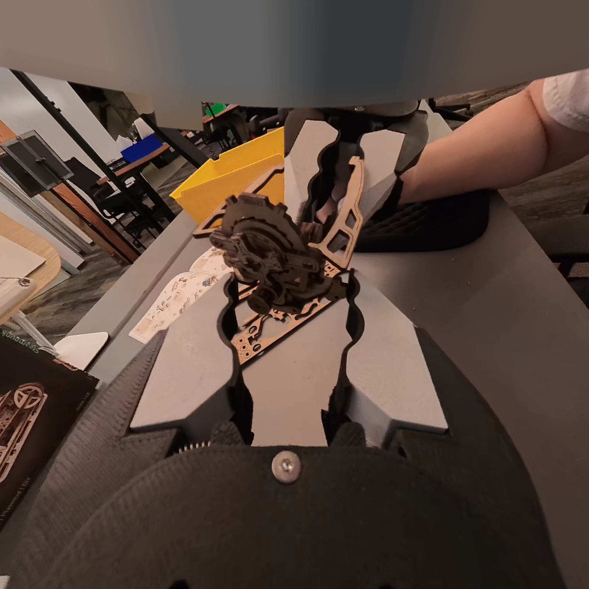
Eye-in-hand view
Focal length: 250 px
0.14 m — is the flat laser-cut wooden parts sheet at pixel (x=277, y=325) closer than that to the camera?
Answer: No.
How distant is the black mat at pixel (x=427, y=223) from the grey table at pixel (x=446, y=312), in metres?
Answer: About 0.119 m apart.
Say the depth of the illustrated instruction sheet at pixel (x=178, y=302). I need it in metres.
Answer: Looks like 0.405 m.
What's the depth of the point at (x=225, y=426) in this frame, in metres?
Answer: It's 0.061 m away.
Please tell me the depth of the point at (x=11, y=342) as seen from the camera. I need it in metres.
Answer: Close to 0.272 m.
